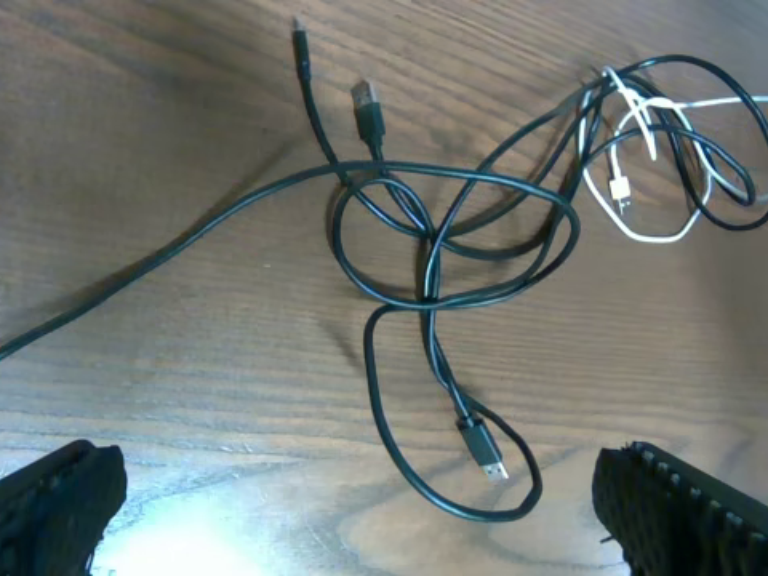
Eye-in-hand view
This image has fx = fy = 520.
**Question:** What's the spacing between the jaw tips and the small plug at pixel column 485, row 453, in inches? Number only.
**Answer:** 9.2

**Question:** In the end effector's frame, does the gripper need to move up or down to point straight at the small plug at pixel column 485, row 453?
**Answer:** down

